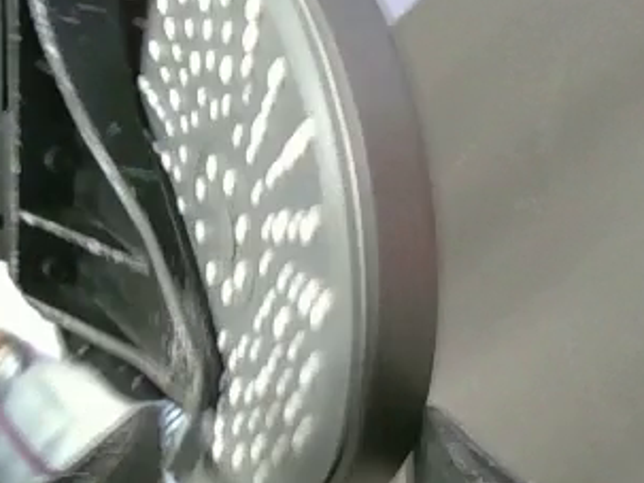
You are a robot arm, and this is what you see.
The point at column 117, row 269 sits 192 mm from the camera.
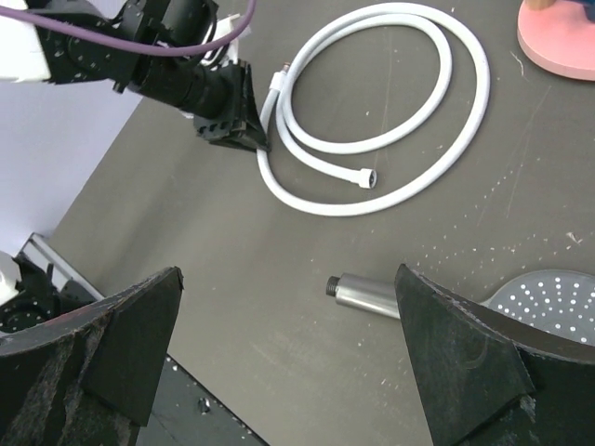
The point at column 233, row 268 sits 478 mm from the camera.
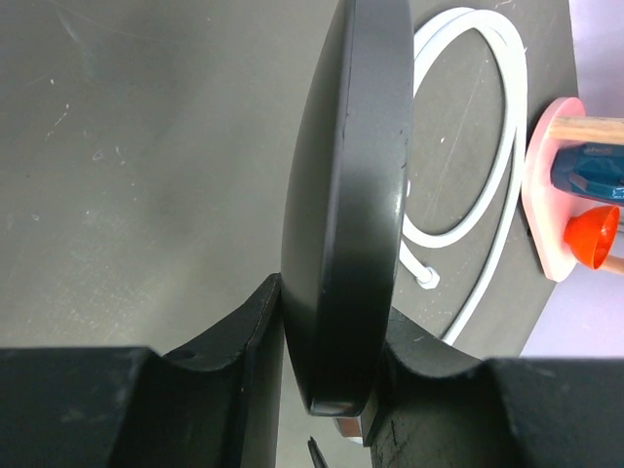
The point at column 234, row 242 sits 275 mm from the camera.
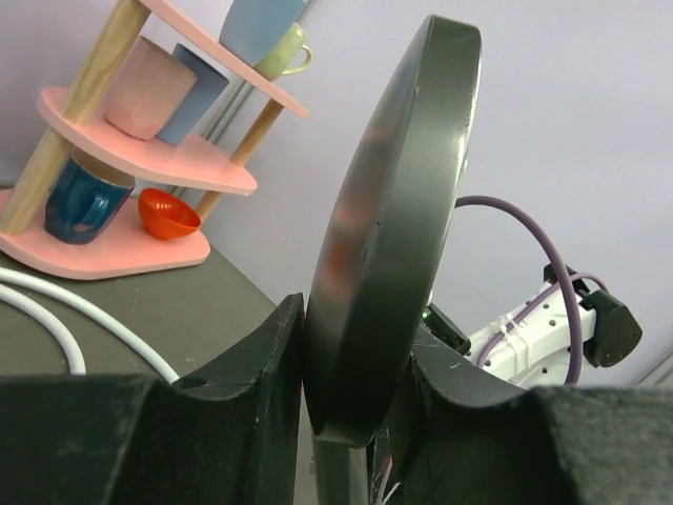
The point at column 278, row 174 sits 928 mm from the camera.
